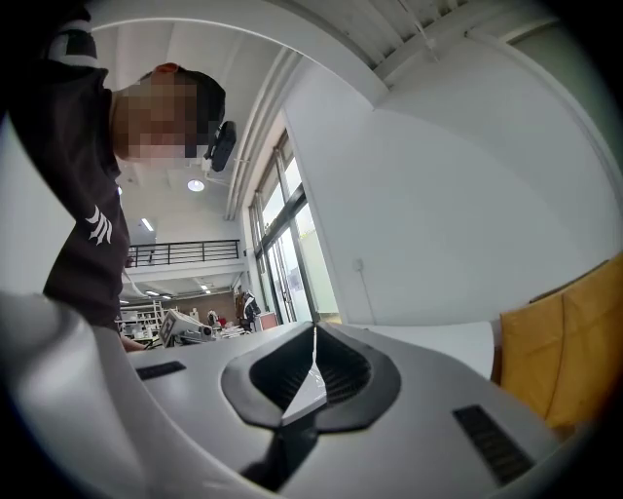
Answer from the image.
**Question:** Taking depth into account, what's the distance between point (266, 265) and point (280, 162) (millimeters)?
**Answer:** 2916 mm

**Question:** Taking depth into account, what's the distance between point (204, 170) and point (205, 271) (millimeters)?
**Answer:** 3926 mm

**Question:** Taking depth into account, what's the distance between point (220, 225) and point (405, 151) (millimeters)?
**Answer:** 7164 mm

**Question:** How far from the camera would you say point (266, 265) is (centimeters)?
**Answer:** 430.5 cm

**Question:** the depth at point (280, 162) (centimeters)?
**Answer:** 331.9 cm

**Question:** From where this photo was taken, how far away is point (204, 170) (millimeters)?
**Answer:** 4026 mm

